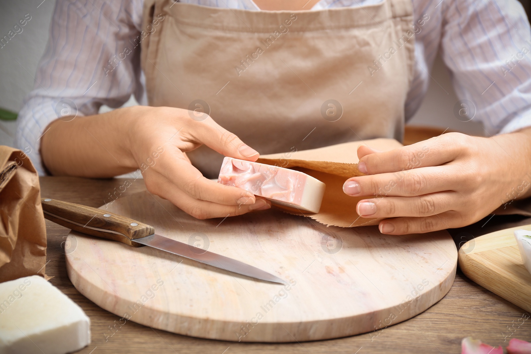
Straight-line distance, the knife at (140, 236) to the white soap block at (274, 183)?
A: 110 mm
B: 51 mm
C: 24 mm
A
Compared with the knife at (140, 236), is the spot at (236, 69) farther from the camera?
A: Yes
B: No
A
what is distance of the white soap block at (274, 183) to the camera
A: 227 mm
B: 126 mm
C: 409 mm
C
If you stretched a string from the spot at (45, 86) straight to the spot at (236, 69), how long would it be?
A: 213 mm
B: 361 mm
A
